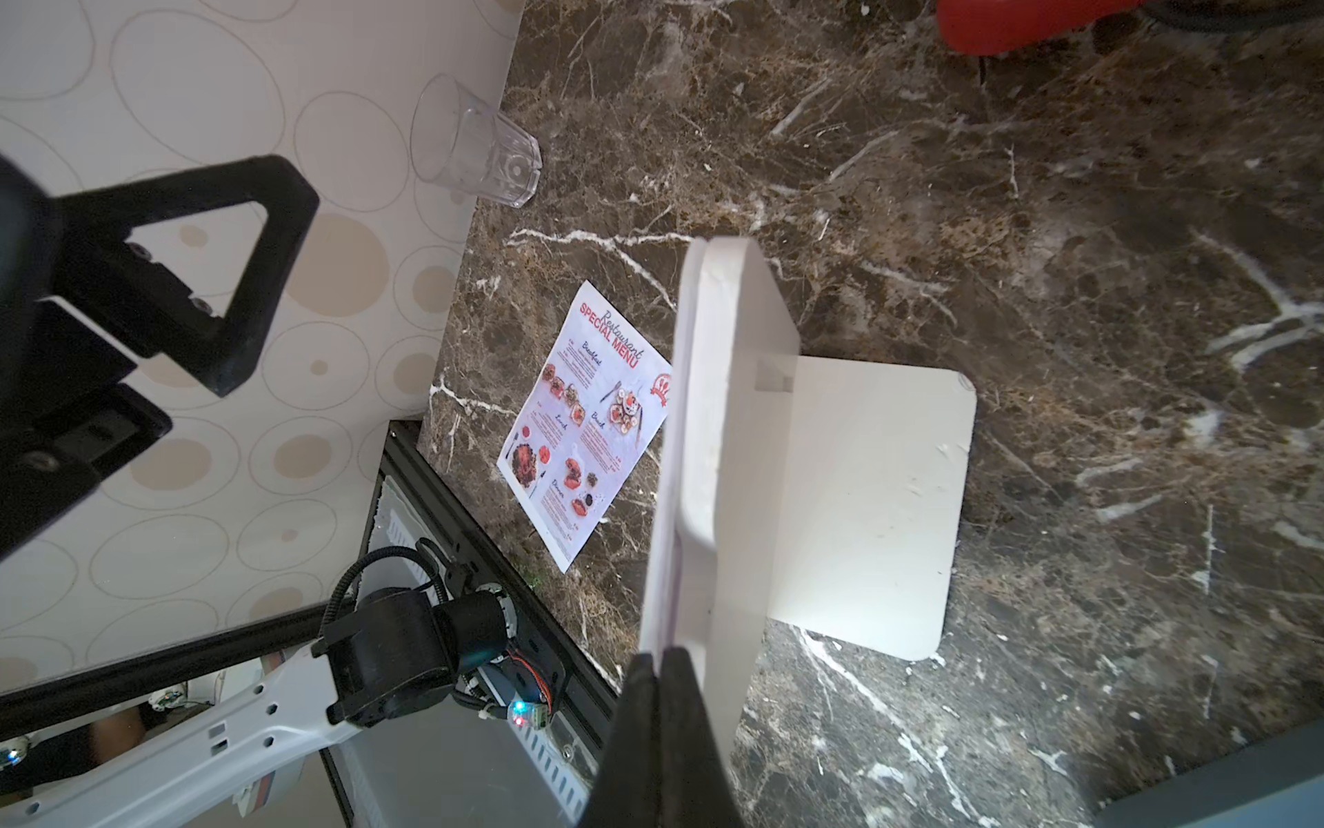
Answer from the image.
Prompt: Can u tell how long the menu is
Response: 206 millimetres

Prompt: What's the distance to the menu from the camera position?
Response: 402 millimetres

